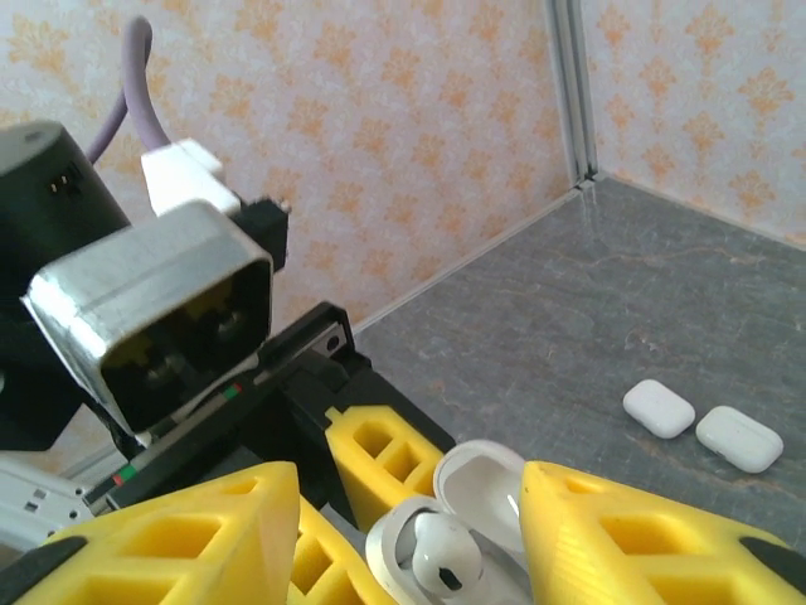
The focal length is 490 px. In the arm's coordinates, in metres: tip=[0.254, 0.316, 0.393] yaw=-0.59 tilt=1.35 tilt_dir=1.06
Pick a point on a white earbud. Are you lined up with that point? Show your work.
White earbud: pixel (446, 560)
Where the gripper would land if lowered vertically: (447, 540)
Offset right in the image ~ -0.001 m
Offset up in the image ~ -0.004 m
Image right, in the arm's axes = (cos(yaw), sin(yaw)) = (cos(-0.59), sin(-0.59)) = (0.831, -0.556)
Image up, in the arm's axes = (-sin(yaw), cos(yaw)) = (0.556, 0.831)
Move = offset right * image right + offset up * image up = -0.001 * (0.831, -0.556) + (-0.004) * (0.556, 0.831) = (-0.003, -0.003) m
Goal = tip + move = (0.254, 0.316) + (-0.003, -0.003) = (0.251, 0.313) m
Length of the move = sqrt((-0.003)**2 + (-0.003)**2) = 0.004 m
Lined up (within 0.02 m)? 0.004 < 0.02, so yes
